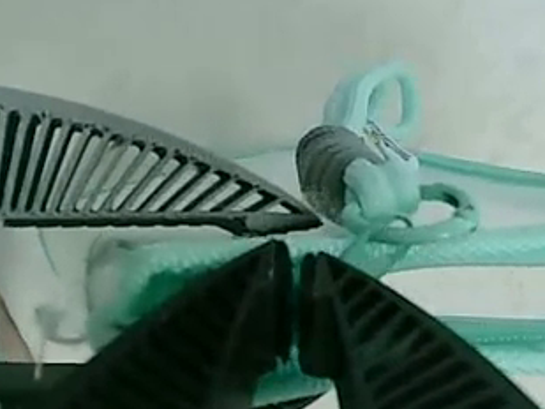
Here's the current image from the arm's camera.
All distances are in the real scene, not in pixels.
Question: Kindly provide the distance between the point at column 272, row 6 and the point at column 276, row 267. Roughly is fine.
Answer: 0.23m

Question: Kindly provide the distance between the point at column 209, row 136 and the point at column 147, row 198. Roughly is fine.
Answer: 0.18m

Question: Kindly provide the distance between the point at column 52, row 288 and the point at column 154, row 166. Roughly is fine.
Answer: 0.18m

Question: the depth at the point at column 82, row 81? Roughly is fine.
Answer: 0.34m

